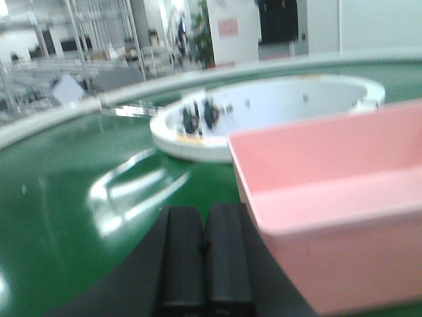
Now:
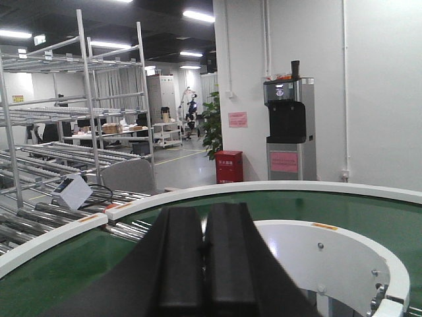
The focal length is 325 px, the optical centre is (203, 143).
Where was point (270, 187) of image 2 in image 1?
[259, 68]
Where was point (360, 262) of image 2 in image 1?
[342, 101]
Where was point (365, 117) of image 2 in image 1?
[359, 8]
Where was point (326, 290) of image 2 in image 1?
hidden
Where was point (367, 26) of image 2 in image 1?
out of view
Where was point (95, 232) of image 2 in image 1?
[91, 117]
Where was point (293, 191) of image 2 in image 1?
[282, 70]
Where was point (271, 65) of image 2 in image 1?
out of view
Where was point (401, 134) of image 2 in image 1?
[395, 23]
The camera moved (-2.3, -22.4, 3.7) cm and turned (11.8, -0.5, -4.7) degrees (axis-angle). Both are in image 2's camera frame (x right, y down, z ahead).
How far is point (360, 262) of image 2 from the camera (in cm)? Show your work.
Same point in image 1: (342, 101)
Lens distortion: small
With the camera's turn undone = (342, 101) rotated by (-11.8, 0.5, 4.7) degrees = (345, 180)
Disparity in y = 180 − 262 = -82 px
Pixels from centre = 180 − 143 = 37 px
Depth = (focal length × move down − pixels from centre × move ahead) / disparity = (325 × (-22.4) − 37 × 3.7) / (-82) = (-7280 − 136.9) / (-82) = -7416.9 / (-82) = 90.4 cm
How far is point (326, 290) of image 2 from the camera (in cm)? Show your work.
Same point in image 1: hidden, so can't triangulate
Depth by eye ≈ 104.5 cm
